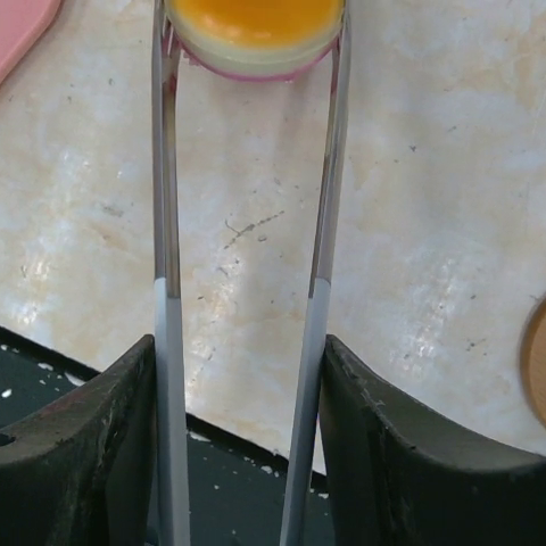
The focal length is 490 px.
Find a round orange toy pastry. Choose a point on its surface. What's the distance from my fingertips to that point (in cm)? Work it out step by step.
Where the fingertips would meet: pixel (243, 344), depth: about 14.9 cm
Round orange toy pastry: pixel (257, 40), depth: about 15.4 cm
Forward = object depth - fingertip depth = 15.4 - 14.9 = 0.5 cm
Right of the fingertips: about 0.4 cm
Down from the fingertips: about -9.5 cm
Straight-line distance = sqrt(forward^2 + right^2 + down^2) = sqrt(0.5^2 + 0.4^2 + (-9.5)^2) = 9.5 cm
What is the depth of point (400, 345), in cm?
22.7
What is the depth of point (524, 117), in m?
0.211
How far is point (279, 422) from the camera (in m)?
0.237
